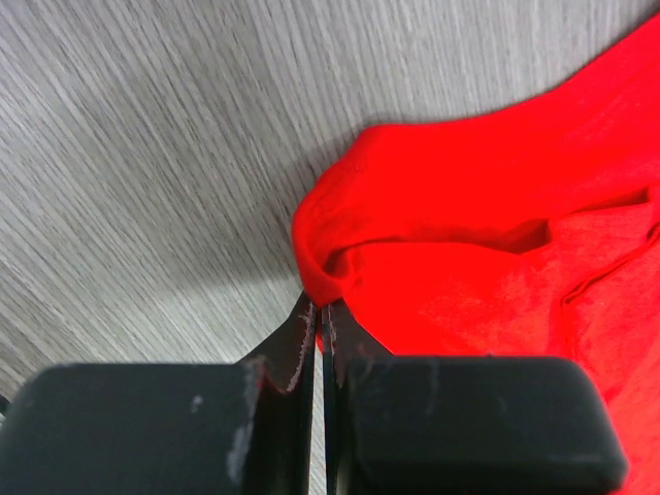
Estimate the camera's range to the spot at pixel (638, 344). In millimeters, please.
About 242 millimeters
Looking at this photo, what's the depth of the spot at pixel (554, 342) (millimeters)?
About 211 millimeters
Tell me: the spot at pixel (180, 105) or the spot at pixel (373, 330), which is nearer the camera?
The spot at pixel (180, 105)
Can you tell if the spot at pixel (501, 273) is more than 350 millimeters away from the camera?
No
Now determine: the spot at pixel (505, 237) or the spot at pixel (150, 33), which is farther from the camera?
The spot at pixel (505, 237)
